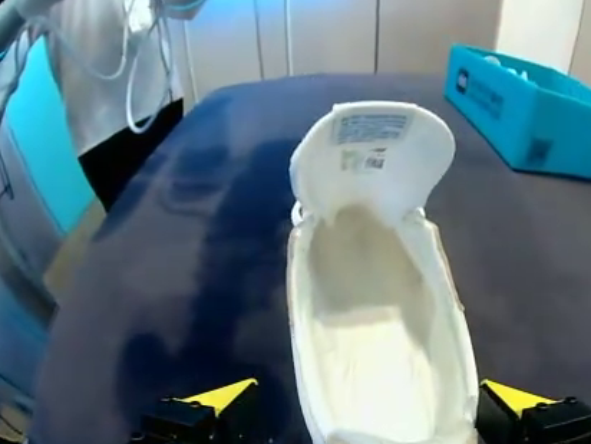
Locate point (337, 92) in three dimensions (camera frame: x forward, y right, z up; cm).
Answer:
(68.3, 8.5, 31.4)

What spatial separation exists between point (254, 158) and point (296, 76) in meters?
0.53

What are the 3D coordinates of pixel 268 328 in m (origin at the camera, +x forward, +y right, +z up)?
(0.237, -0.024, -0.085)

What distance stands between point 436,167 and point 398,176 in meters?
0.02

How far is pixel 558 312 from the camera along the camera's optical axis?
189 millimetres

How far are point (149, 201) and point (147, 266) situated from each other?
0.14 m

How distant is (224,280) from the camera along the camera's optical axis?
284 mm

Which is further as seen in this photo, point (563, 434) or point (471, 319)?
point (471, 319)

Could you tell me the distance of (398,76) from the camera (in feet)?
2.56

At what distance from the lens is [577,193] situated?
0.32 meters

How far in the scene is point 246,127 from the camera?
576 millimetres

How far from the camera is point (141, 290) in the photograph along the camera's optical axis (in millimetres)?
295

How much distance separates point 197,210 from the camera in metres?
0.38

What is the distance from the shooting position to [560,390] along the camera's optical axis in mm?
138

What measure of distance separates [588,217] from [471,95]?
32.7 cm

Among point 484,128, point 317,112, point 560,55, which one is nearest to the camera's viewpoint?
point 484,128

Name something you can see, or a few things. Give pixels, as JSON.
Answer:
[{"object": "shoe", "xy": [380, 339]}]
